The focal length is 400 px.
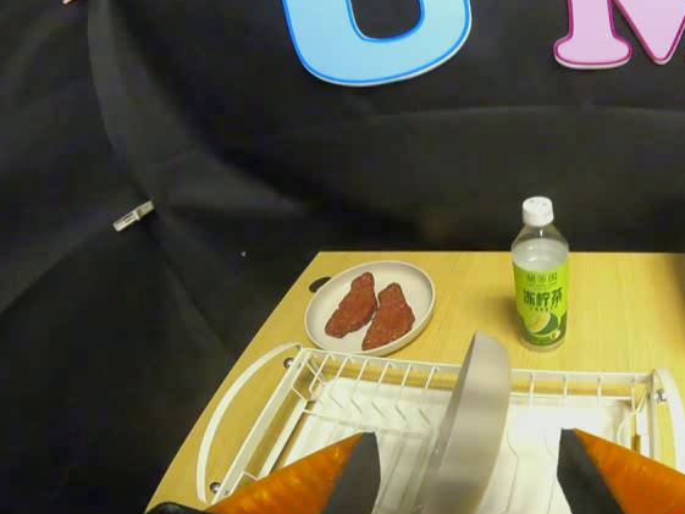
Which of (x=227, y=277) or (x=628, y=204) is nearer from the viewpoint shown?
(x=628, y=204)

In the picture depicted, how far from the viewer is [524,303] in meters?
0.390

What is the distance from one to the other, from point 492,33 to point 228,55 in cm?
44.8

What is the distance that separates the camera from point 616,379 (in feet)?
0.901

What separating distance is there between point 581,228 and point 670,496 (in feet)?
2.040

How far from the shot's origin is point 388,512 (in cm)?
30.6

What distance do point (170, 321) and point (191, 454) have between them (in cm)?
45.4

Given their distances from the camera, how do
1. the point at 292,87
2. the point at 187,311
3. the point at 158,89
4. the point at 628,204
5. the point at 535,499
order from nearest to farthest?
the point at 535,499 → the point at 628,204 → the point at 292,87 → the point at 158,89 → the point at 187,311

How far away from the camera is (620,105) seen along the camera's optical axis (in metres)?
0.431

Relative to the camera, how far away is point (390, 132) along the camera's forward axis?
0.612 meters

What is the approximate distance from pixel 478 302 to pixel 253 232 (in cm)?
54.0

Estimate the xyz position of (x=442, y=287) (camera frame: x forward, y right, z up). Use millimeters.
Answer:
(584, 149, -52)

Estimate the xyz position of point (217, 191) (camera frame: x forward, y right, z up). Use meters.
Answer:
(0.830, -0.276, 0.160)

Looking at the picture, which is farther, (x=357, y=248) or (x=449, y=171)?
(x=357, y=248)

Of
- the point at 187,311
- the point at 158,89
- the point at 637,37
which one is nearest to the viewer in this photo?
the point at 637,37

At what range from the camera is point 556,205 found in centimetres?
57.5

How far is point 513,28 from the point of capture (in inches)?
16.92

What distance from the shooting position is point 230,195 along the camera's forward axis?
83.3 cm

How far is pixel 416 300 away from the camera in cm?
55.6

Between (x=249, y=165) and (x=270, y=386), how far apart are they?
19.00 inches

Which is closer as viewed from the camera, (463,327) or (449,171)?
(463,327)

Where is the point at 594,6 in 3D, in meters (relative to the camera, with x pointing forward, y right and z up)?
(0.357, 0.292, 0.403)

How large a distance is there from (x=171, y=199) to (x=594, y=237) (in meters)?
0.857
